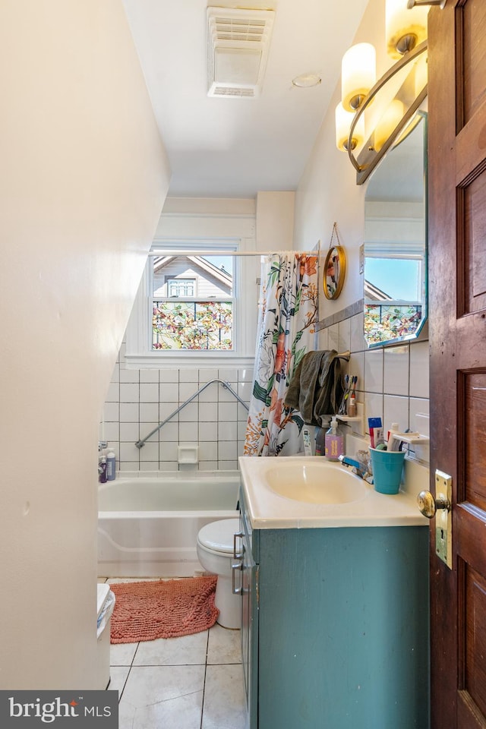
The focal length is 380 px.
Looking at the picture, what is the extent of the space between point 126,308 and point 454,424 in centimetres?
125

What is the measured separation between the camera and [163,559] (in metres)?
2.18

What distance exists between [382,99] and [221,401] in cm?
208

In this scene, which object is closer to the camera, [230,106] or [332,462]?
[332,462]

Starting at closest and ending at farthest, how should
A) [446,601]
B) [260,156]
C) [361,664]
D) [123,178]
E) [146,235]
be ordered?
1. [446,601]
2. [361,664]
3. [123,178]
4. [146,235]
5. [260,156]

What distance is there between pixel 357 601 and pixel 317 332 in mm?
1455

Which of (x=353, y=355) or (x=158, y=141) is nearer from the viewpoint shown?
(x=353, y=355)

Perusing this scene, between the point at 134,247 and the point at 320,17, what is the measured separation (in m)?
1.13

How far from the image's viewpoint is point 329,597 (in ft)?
2.96

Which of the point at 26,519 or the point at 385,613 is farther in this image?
the point at 385,613

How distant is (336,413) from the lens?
63.1 inches

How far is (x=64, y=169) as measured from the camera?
34.9 inches

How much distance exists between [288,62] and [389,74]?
2.79 ft

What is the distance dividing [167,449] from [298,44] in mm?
2471

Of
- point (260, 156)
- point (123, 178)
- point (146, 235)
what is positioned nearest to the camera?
point (123, 178)

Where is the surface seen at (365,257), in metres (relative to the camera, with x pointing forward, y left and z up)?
(1.38, -0.45, 0.39)

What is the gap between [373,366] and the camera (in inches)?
53.4

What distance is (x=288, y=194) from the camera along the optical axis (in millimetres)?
2867

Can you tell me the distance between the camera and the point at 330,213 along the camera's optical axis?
73.4 inches

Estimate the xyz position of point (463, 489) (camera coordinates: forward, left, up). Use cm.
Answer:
(67, -39, -22)

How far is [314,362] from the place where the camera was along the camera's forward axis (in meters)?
1.73

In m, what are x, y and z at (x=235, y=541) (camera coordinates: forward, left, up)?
(1.30, 0.03, -0.61)

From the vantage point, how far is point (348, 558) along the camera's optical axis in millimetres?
910
